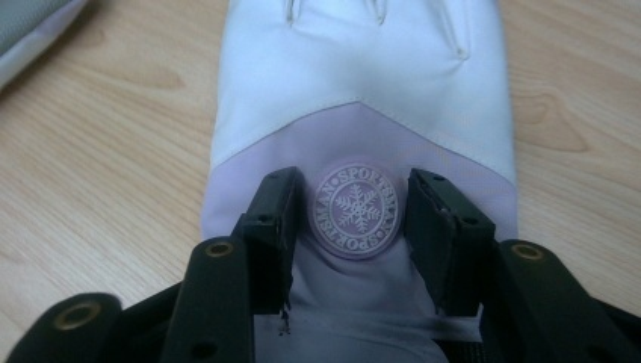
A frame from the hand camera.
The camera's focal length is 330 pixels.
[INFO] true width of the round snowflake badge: 2.4 centimeters
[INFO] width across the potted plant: not in view
